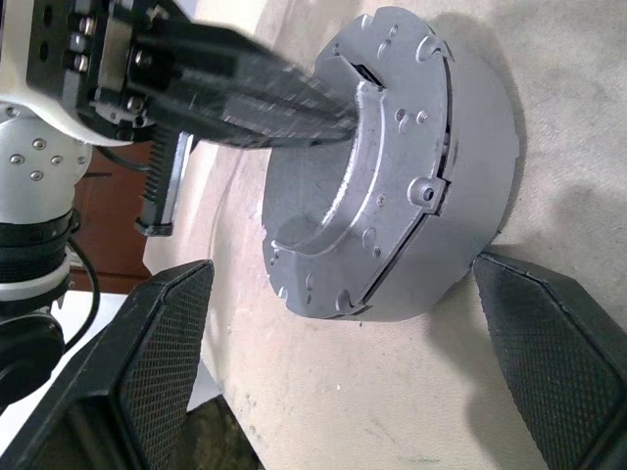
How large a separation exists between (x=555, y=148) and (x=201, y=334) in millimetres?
95

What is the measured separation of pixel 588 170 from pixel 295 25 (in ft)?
0.659

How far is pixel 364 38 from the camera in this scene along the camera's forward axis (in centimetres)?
11.0

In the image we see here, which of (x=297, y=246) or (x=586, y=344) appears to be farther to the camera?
(x=297, y=246)

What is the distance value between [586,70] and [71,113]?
0.141 metres

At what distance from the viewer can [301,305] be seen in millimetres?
115

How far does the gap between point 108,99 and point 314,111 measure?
2.52 inches

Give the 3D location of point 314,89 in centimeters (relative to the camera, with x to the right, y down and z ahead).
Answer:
(0.1, -3.7, 9.7)

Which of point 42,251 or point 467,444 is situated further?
point 42,251

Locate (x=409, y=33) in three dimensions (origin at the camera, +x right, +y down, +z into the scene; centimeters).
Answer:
(2.5, -5.0, 9.5)

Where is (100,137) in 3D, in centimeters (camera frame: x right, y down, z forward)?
(-7.3, -3.4, 13.3)

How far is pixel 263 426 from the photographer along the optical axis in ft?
0.655

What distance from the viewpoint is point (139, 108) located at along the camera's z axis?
119 millimetres

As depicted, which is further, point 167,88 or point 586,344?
point 167,88

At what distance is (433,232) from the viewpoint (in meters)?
0.087

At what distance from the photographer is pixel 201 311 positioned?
0.291ft

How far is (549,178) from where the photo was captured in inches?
3.64

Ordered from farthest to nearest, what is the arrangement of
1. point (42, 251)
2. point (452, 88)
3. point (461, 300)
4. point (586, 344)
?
point (42, 251), point (461, 300), point (452, 88), point (586, 344)

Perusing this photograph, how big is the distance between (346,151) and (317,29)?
141 mm

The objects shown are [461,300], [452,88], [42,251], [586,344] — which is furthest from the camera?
[42,251]

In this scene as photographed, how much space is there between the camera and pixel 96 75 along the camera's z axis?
0.362ft

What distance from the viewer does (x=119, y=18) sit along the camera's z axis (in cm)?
11.0

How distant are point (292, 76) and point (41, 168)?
150 mm
